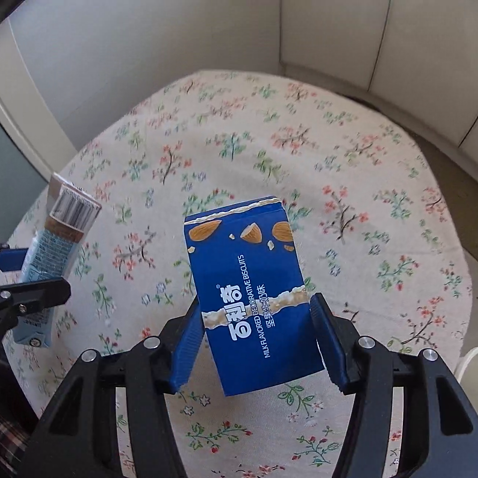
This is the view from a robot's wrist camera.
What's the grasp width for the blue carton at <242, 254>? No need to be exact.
5 centimeters.
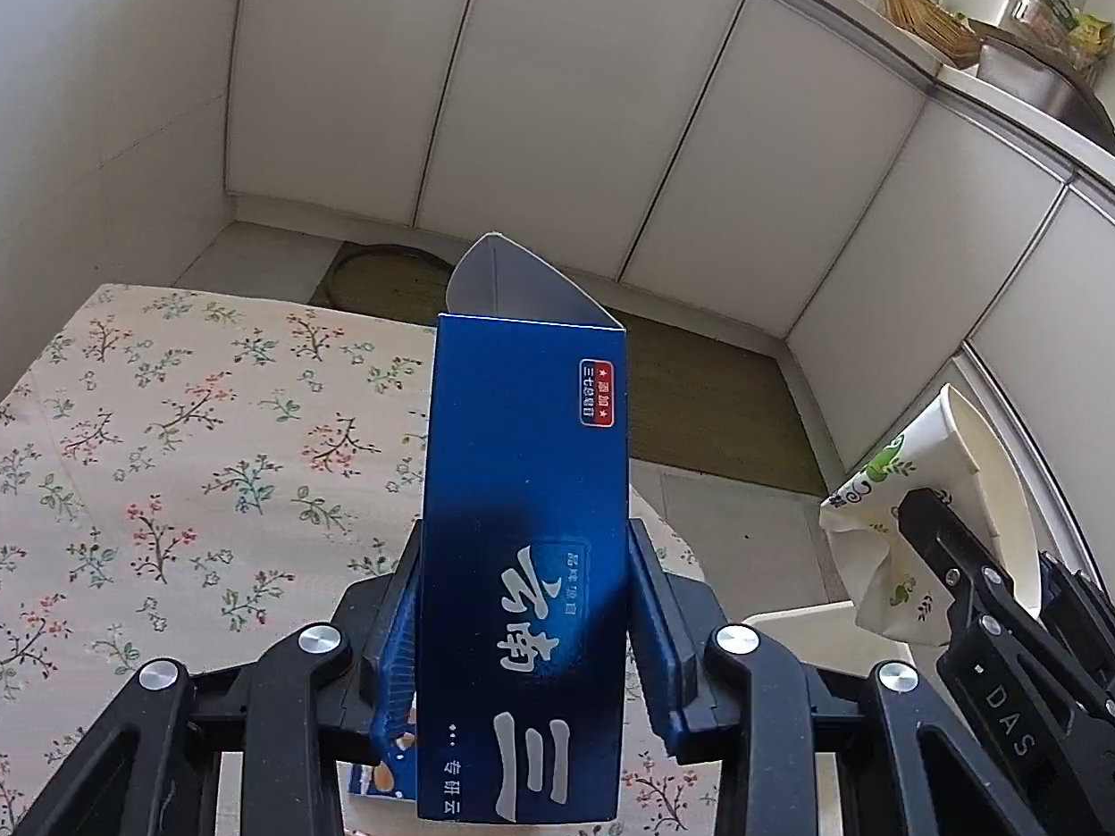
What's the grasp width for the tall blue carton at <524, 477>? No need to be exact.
4 centimeters.
